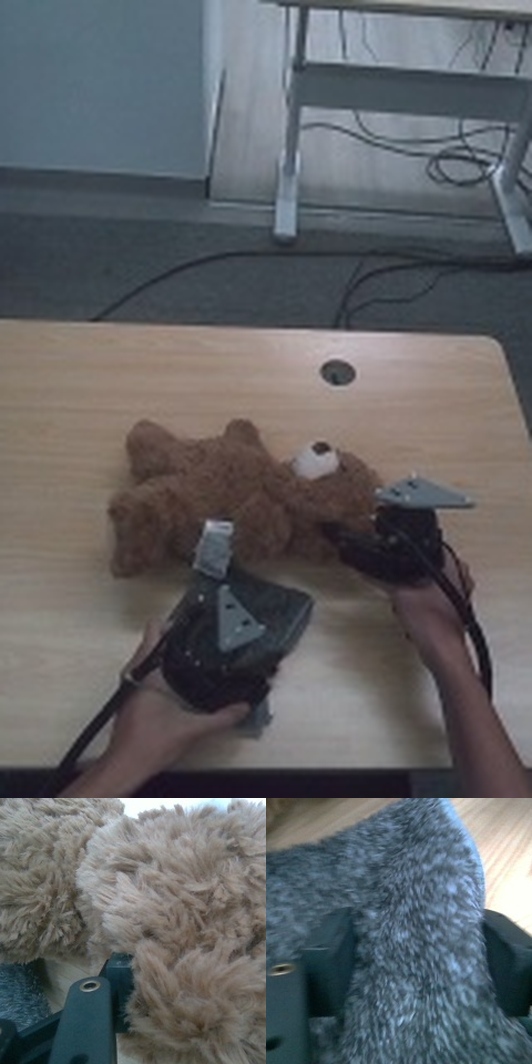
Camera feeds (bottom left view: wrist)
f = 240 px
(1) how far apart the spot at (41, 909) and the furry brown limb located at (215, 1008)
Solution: Best guess: 0.108 m.
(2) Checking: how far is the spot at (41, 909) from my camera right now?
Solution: It's 0.139 m away.
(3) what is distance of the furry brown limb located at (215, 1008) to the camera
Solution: Roughly 0.067 m.
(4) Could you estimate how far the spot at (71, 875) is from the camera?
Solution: About 0.140 m.
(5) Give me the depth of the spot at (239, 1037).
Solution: Looks like 0.064 m.
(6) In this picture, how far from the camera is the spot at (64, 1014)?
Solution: I'd say 0.064 m.
